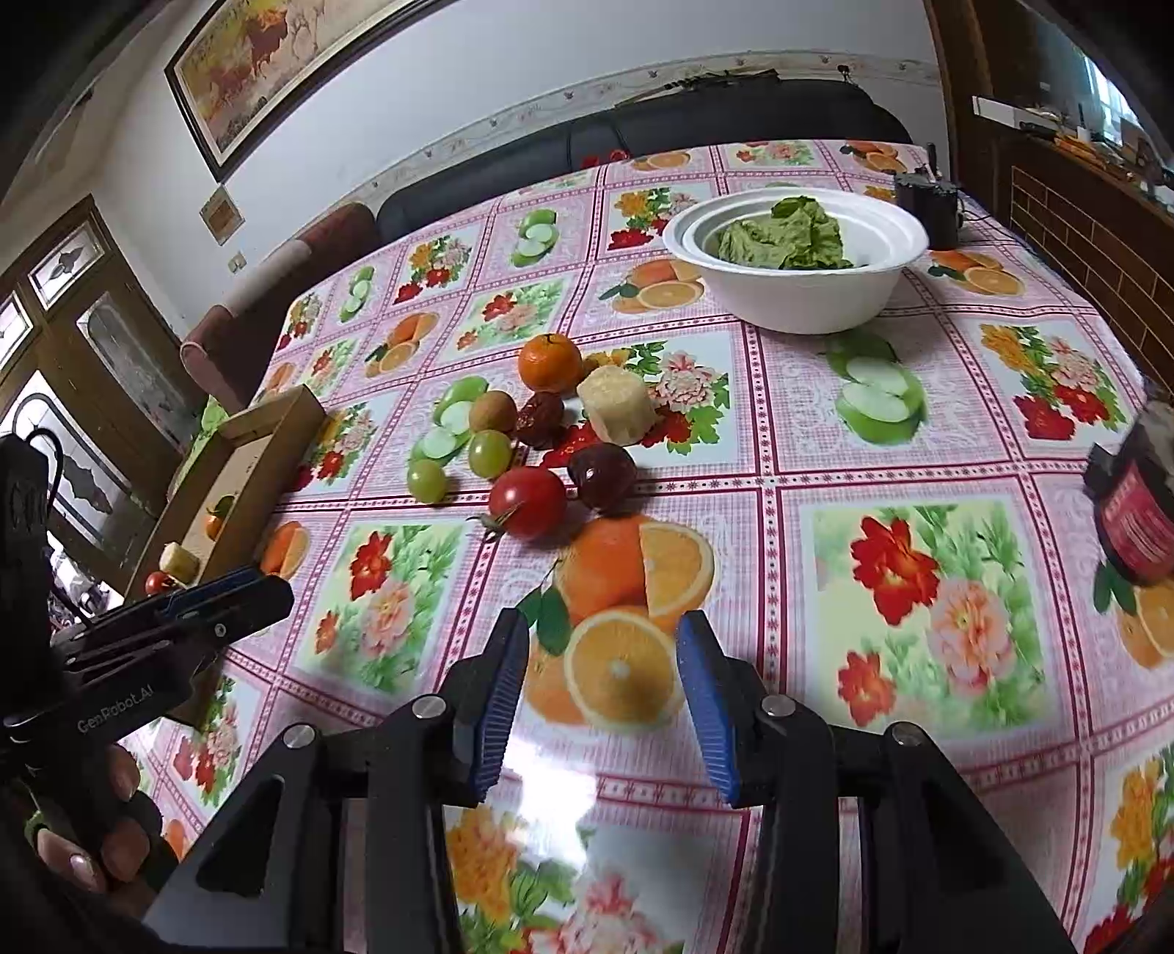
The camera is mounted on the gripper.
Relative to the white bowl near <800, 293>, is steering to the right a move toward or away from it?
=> Toward
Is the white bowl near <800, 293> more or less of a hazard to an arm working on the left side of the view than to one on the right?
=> Less
